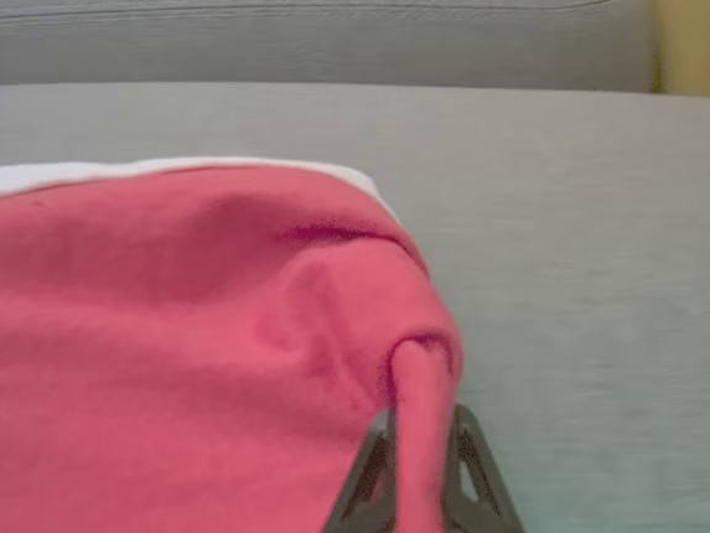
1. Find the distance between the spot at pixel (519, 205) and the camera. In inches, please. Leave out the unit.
8.7
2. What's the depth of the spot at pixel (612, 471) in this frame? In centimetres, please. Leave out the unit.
13.8
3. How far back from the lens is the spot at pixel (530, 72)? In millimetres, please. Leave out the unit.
443
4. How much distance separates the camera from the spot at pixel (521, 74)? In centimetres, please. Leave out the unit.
44.3
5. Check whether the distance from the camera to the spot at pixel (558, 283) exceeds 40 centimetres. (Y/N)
N
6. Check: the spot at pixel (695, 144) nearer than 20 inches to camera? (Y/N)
Y
